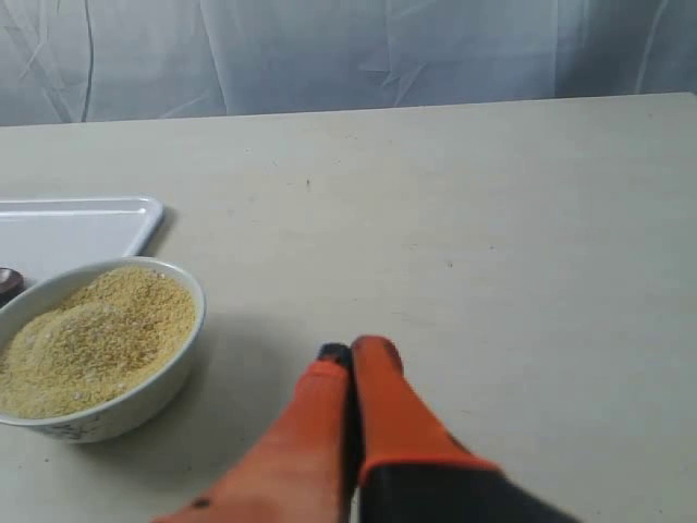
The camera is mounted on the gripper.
(1) Say the depth of the bowl at pixel x=119, y=404. Use inches. Leave out the unit.
Solution: 10.4
(2) What distance separates the spot at x=376, y=65 from the camera in inches? Leave out the unit.
Solution: 30.0
(3) How far back from the lens is the spot at x=113, y=246 in inches? Leave out the unit.
Solution: 18.2
(4) Where along the depth axis is the spot at x=242, y=172, counting from the camera in inches? Leave out the unit.
Solution: 22.0
(5) Give me the range from the camera to the spot at x=590, y=204. Use inches. Leave out the unit.
Solution: 18.6
(6) Less than 20 inches between the lens and the spot at x=515, y=83? Return a boolean.
Solution: false
(7) the depth at the spot at x=494, y=451 in inches? Leave out the unit.
Solution: 11.4
